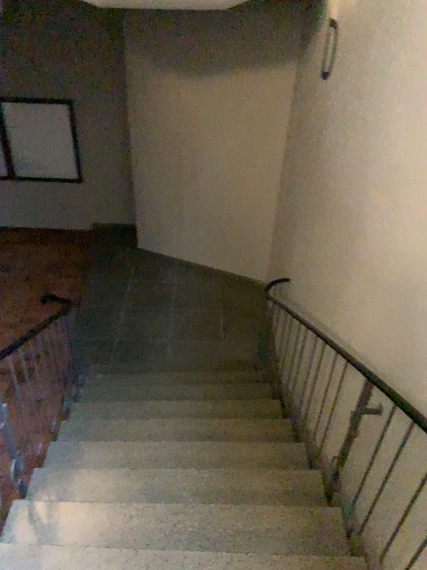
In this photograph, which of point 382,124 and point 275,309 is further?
point 275,309

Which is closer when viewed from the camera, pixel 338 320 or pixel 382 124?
pixel 382 124

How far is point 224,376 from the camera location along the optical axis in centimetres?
448

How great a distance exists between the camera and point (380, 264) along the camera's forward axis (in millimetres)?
2318

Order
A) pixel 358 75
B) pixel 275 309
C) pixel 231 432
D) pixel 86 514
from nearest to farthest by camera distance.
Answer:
pixel 86 514
pixel 358 75
pixel 231 432
pixel 275 309

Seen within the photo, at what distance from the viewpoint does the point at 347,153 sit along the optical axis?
2.80 meters

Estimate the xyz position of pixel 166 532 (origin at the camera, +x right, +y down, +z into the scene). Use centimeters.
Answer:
(-21, 118, 221)

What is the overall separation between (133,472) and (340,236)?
1.84m

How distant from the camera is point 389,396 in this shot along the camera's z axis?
79.6 inches

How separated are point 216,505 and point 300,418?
1.26 metres

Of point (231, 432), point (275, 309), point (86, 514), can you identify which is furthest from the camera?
point (275, 309)

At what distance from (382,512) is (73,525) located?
1.40m

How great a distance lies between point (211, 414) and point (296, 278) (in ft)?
4.36

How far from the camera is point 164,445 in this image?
3.01 m

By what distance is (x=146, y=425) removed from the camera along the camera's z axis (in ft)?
10.8

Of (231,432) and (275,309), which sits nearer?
(231,432)

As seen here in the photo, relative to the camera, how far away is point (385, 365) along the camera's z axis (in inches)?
87.7

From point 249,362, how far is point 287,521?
8.80 feet

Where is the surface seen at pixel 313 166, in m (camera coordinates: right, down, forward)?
(0.77, -0.85, 3.59)

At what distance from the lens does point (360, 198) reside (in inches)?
102

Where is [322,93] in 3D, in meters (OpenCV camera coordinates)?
(0.80, -1.35, 3.46)

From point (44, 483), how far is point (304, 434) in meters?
1.68

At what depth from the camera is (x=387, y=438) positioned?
6.90ft
